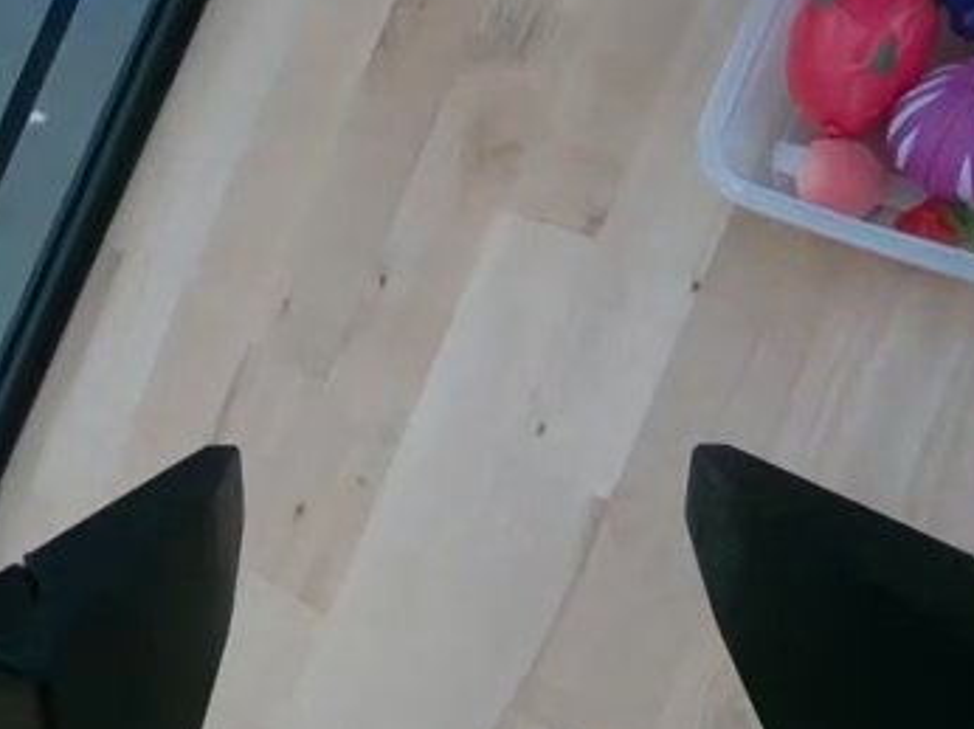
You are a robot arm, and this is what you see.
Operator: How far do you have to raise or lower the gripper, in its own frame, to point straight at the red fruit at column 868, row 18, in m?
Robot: Move the gripper 0.051 meters up.
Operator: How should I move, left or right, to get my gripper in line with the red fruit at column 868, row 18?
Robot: The red fruit at column 868, row 18? right.
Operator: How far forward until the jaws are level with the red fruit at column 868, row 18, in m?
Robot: Close to 0.233 meters.
